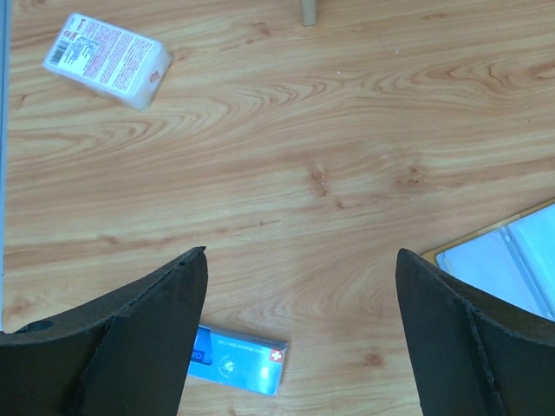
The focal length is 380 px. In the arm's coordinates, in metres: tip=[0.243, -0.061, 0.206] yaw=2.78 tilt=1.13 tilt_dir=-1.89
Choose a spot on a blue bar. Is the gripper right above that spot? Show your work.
Blue bar: pixel (242, 368)
Going straight down, the gripper lands at: (321, 282)
Gap right in the image ≈ -0.062 m
Gap up in the image ≈ -0.071 m
Image right, in the arm's axes = (cos(yaw), sin(yaw)) = (cos(2.78), sin(2.78)) = (-0.935, 0.354)
Image up, in the arm's axes = (-sin(yaw), cos(yaw)) = (-0.354, -0.935)
Move = gap right × image right + gap up × image up = -0.062 × (-0.935, 0.354) + (-0.071) × (-0.354, -0.935) = (0.083, 0.044) m
New position = tip + move = (0.243, -0.061) + (0.083, 0.044) = (0.326, -0.017) m
Length of the move = √(0.083² + 0.044²) = 0.094 m
Lined up (within 0.02 m)? 0.094 ≥ 0.02, so no
